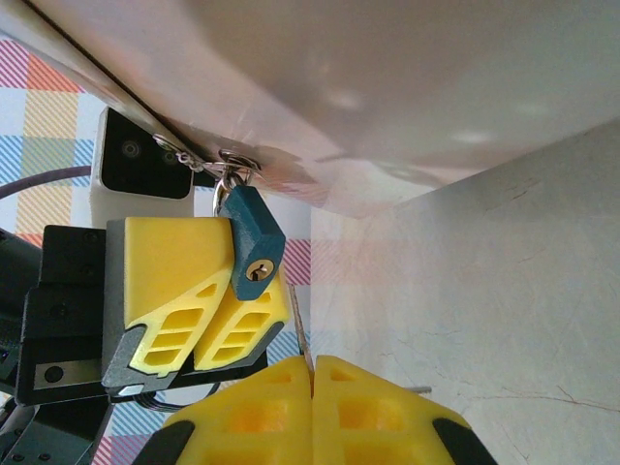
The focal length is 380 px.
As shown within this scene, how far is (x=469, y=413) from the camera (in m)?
0.192

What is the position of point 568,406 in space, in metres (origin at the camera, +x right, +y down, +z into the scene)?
(0.093, 0.061, 0.134)

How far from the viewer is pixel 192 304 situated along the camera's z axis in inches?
4.25

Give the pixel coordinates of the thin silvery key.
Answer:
(304, 347)

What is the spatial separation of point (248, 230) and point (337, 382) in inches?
1.78

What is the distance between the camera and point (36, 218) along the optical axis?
2.176ft

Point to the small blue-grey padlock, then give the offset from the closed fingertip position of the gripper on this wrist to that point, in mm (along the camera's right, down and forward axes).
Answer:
(250, 242), offset (-16, -33, 8)

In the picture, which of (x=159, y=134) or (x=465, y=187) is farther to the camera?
(x=465, y=187)

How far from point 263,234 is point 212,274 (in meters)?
0.019

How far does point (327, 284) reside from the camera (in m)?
0.520

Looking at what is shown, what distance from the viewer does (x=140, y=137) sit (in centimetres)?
17.2

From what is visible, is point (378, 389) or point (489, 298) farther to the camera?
point (489, 298)

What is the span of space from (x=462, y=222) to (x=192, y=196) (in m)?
0.142

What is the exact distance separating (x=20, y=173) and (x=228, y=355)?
28.50 inches

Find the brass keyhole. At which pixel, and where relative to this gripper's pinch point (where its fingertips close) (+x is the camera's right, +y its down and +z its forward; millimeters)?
(257, 270), offset (-15, -25, 12)

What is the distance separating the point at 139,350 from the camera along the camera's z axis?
0.380 feet

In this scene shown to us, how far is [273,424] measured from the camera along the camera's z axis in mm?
73

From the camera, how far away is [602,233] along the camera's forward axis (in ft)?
0.403

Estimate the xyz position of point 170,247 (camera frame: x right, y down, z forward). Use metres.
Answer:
(-0.038, 0.004, 0.107)

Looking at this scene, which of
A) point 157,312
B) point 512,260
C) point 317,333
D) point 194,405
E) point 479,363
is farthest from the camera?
point 317,333
